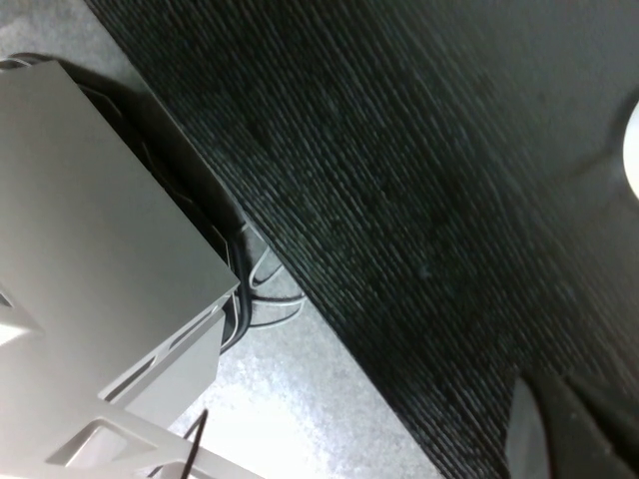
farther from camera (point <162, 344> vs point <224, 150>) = Point <162, 344>.
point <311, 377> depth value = 121.3cm.
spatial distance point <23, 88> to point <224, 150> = 61.6cm.
